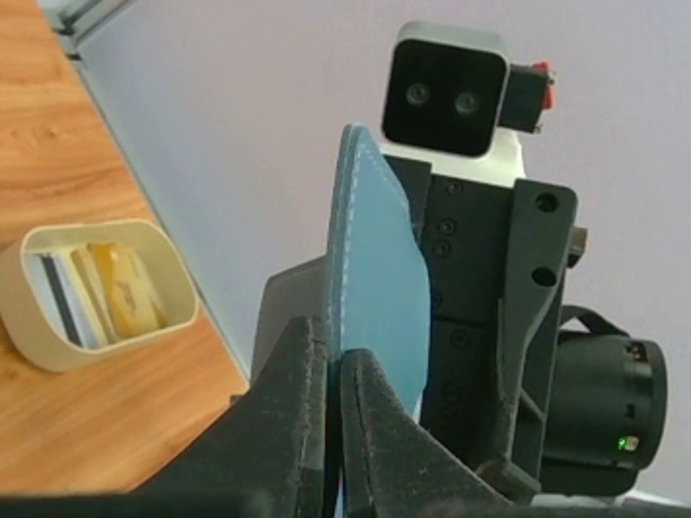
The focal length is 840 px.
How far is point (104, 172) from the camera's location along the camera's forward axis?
0.79 m

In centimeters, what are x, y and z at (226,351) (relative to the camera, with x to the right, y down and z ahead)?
(-11.7, 9.0, 82.6)

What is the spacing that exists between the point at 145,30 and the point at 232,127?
0.14 meters

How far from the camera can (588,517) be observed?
34 mm

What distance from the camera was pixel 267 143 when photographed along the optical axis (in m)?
0.87

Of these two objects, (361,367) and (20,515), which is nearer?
(20,515)

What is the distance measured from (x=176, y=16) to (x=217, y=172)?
168mm

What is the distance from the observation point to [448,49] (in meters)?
0.30

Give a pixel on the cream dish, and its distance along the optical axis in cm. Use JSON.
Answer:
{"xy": [16, 300], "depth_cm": 58.7}

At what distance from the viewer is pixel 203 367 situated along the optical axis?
78.1cm

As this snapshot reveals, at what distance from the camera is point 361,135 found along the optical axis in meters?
0.16

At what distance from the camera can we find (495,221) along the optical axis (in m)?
0.28

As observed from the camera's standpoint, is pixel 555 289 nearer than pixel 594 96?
Yes

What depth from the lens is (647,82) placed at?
74.4cm

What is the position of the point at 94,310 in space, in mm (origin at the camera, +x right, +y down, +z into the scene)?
(-201, 41, 673)

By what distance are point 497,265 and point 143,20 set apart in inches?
28.22

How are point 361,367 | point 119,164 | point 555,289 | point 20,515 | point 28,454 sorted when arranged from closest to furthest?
point 20,515
point 361,367
point 555,289
point 28,454
point 119,164
